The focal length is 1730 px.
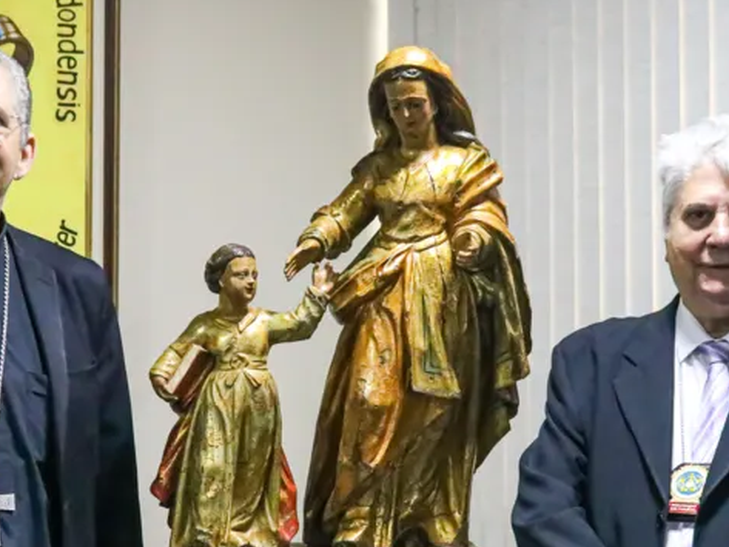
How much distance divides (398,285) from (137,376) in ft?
4.78

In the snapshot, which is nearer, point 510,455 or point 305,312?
point 305,312

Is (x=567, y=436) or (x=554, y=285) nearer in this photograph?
(x=567, y=436)

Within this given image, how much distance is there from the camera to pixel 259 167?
14.0 ft

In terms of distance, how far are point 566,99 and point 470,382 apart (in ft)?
4.59

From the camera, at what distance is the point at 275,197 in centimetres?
429

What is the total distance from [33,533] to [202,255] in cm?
197

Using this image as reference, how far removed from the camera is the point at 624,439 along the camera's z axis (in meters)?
2.38

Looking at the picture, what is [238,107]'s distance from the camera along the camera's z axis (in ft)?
13.9

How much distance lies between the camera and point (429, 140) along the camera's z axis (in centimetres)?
281

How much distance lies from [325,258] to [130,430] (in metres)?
0.53

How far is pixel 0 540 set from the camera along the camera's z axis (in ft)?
7.15

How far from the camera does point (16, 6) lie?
154 inches

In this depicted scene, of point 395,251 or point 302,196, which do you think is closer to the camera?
point 395,251

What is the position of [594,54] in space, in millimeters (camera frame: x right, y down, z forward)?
(518, -494, 3935)

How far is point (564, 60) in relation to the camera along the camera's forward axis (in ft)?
13.1

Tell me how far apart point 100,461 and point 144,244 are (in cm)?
174

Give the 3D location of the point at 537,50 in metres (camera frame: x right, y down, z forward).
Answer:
(0.40, -0.52, 4.06)

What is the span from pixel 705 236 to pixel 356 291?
0.62 metres

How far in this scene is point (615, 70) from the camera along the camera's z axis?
3.89m

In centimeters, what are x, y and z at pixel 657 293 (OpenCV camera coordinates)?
(64, 4, 380)
